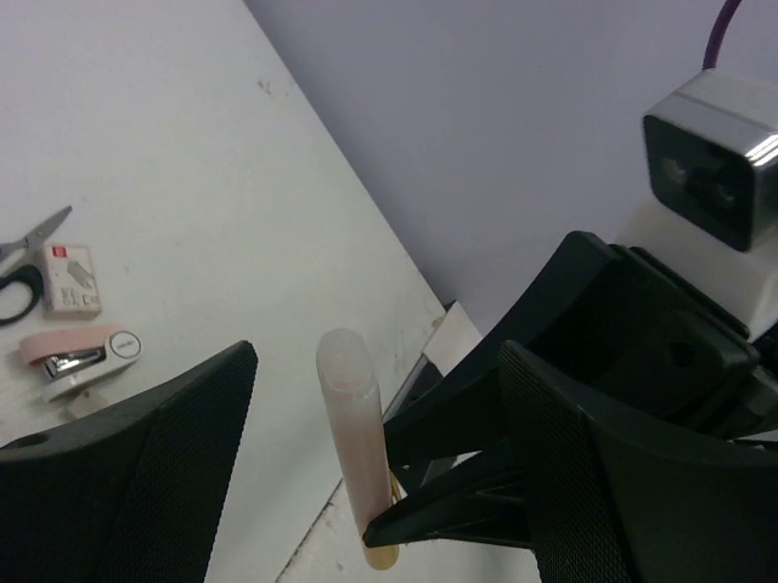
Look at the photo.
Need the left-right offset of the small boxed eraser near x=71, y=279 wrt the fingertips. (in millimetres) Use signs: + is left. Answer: 217
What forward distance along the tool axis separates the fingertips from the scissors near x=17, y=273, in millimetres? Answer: 140
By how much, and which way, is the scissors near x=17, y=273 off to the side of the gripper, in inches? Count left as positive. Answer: 9.6
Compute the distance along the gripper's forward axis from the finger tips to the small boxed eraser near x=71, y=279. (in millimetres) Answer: 146
